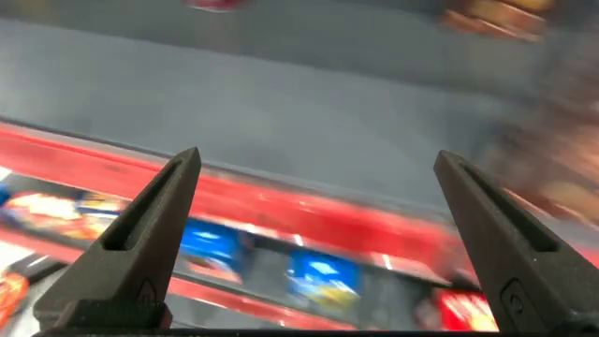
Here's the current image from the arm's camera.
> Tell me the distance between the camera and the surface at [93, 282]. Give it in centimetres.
6.6 centimeters.
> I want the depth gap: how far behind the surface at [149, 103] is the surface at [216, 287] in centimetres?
18.6 centimeters.
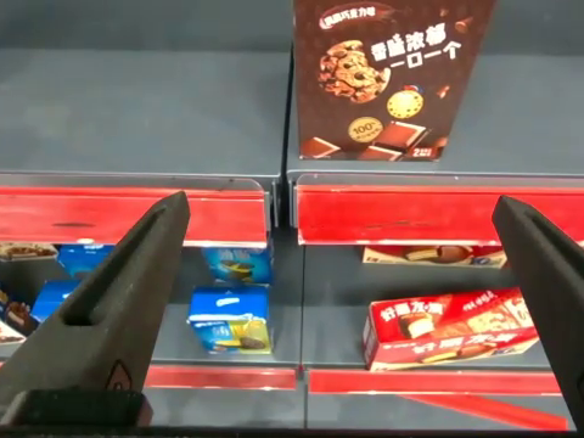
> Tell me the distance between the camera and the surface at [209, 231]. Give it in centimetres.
26.7 centimeters.
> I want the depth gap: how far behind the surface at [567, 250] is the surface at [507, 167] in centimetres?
15.3 centimeters.
